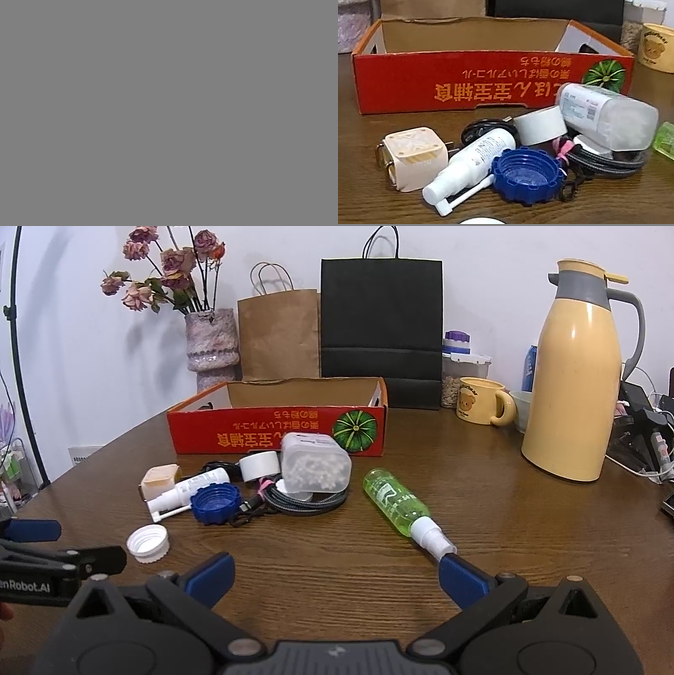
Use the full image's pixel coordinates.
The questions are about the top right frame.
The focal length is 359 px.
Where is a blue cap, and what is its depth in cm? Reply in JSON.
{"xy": [525, 175], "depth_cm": 27.4}
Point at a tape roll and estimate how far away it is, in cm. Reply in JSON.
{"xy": [540, 127], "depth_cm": 31.0}
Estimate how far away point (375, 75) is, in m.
0.364
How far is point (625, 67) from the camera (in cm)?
39.3
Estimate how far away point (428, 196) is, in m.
0.248
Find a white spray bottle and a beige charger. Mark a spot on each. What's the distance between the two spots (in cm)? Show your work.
White spray bottle: pixel (470, 163), depth ≈ 26.6 cm
Beige charger: pixel (413, 158), depth ≈ 26.1 cm
Gap in the image plane ≈ 4.2 cm
Depth gap = 26.6 − 26.1 = 0.5 cm
Straight-line distance = √(gap in the image plane² + depth gap²) = √(4.2² + 0.5²) = 4.2 cm
